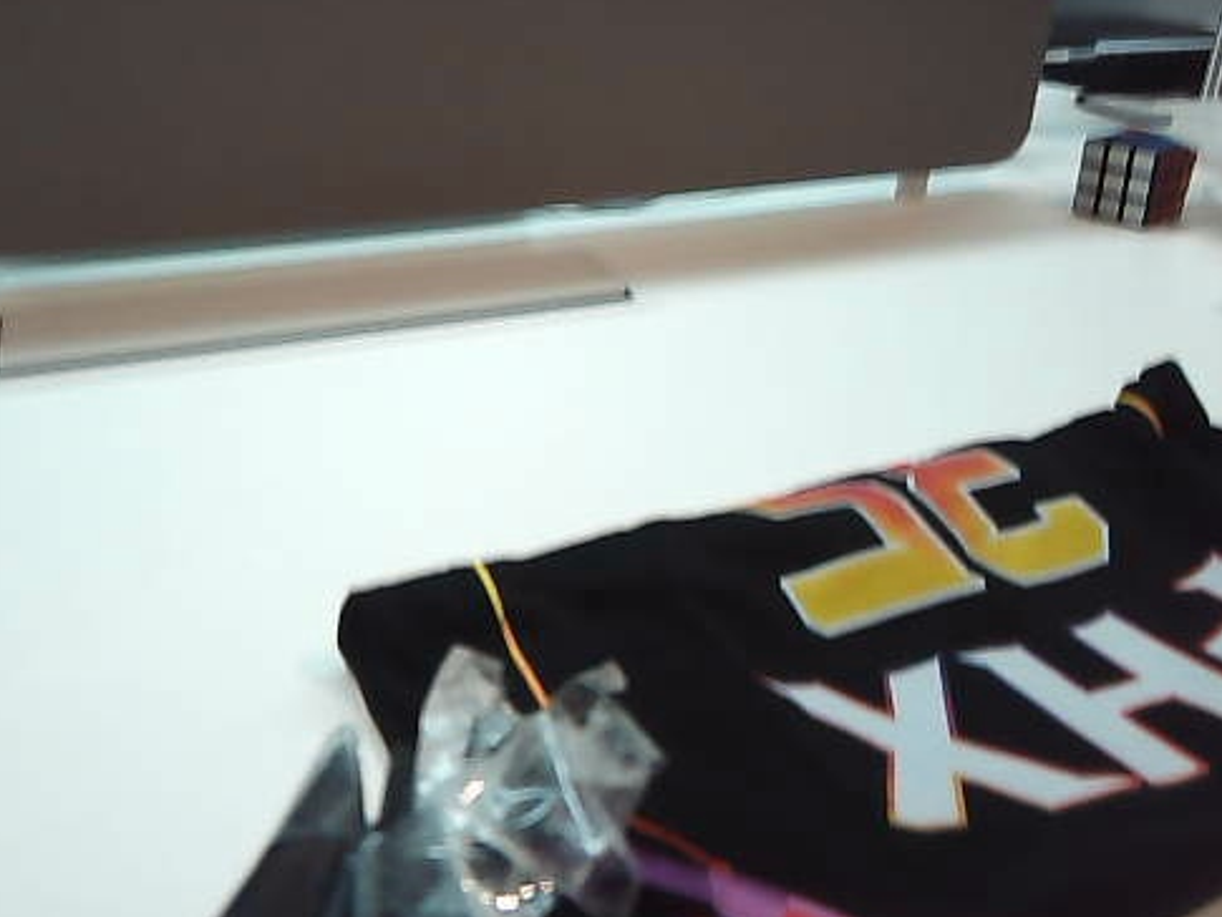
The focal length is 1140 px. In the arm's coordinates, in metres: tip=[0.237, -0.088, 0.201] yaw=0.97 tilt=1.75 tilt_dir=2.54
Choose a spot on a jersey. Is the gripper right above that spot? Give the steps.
Jersey: at (867, 658)
Spot straight below the gripper: below the image
Offset right in the image: about 0.132 m
Offset up in the image: about 0.254 m
Image right, in the arm's axes = (cos(yaw), sin(yaw)) = (cos(0.97), sin(0.97)) = (0.565, 0.825)
Image up, in the arm's axes = (-sin(yaw), cos(yaw)) = (-0.825, 0.565)
Move = offset right * image right + offset up * image up = 0.132 * (0.565, 0.825) + 0.254 * (-0.825, 0.565) = (-0.135, 0.252) m
Target = tip + move = (0.237, -0.088) + (-0.135, 0.252) = (0.102, 0.164) m
Distance to move = sqrt((-0.135)^2 + 0.252^2) = 0.286 m
Lined up (within 0.02 m)? 0.286 >= 0.02, so no
